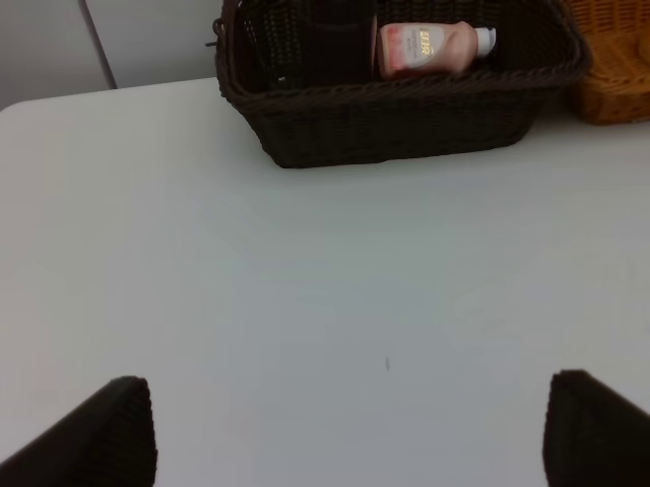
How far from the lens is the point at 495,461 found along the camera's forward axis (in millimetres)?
320

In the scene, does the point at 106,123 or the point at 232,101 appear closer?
the point at 232,101

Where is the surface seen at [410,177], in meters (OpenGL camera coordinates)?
(0.064, 0.047, -0.458)

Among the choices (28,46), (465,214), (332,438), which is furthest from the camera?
(28,46)

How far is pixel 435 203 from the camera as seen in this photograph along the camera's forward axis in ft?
1.44

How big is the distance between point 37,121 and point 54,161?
61 mm

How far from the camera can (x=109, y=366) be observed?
14.19 inches

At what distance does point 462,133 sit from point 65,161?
30.2cm

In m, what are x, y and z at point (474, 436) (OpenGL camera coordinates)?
(0.080, -0.104, -0.328)

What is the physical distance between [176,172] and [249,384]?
0.19 metres

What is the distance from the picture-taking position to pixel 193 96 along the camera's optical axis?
53.4 centimetres

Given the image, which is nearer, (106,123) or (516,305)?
(516,305)

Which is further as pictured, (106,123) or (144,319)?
(106,123)

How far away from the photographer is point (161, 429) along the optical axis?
33.4cm

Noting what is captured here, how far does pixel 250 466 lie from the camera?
1.052ft

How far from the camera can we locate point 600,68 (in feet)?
1.72

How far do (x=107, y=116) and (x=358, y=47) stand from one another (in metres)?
0.22

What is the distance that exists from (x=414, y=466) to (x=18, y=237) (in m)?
0.30

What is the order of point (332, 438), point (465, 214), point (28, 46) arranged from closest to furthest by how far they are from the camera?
point (332, 438), point (465, 214), point (28, 46)

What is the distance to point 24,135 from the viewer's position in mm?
504

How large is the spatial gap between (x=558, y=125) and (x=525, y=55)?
2.41 inches

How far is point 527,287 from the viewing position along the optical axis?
390 mm

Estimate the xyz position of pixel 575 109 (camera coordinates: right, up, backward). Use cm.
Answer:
(20.1, 10.4, -49.7)
